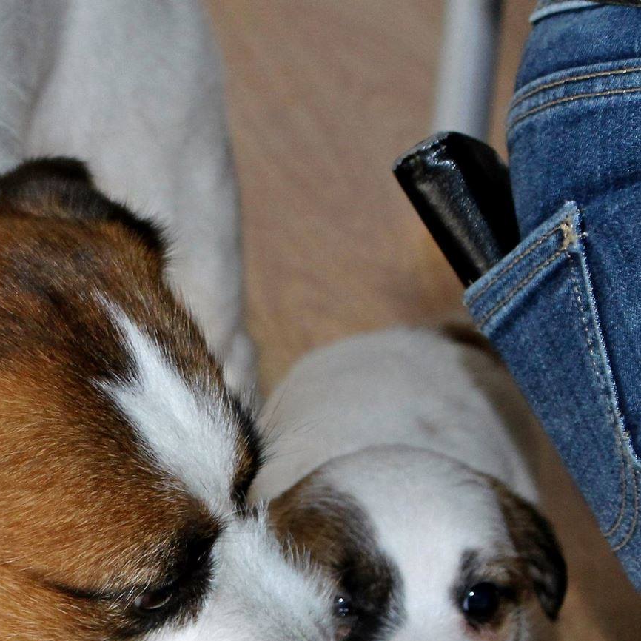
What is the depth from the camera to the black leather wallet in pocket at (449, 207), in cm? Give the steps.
Edge pixels: (429, 136), (504, 256)
Physical size parallel to the image plane: about 4.7 cm
Size in the image = sqrt((504 - 429)^2 + (256 - 136)^2) = 142 px
Focal length: about 5250 px
Depth = focal length * physical size / size in the image = 5250 * 4.7 / 142 = 173.8 cm
